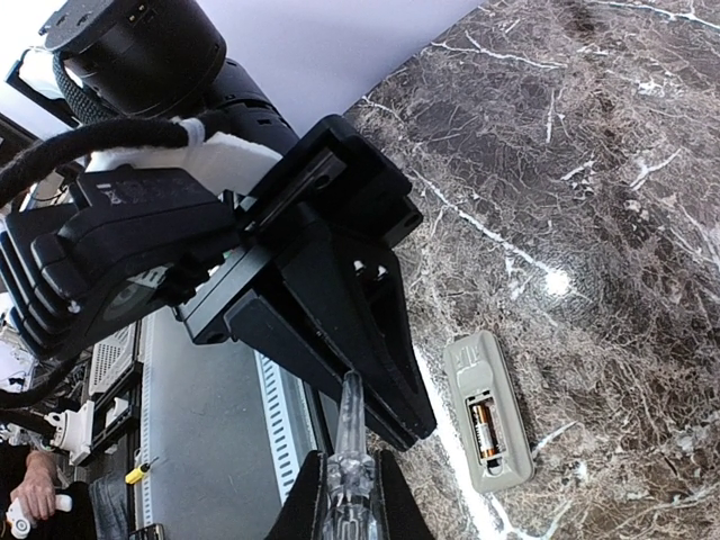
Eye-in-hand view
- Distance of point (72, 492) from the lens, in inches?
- 28.8 in
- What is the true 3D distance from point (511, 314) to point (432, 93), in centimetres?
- 36.7 cm
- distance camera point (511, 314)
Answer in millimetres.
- 315 mm
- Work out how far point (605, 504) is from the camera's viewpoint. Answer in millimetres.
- 197 mm
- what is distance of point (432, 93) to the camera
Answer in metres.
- 0.525 m
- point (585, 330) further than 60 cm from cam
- no
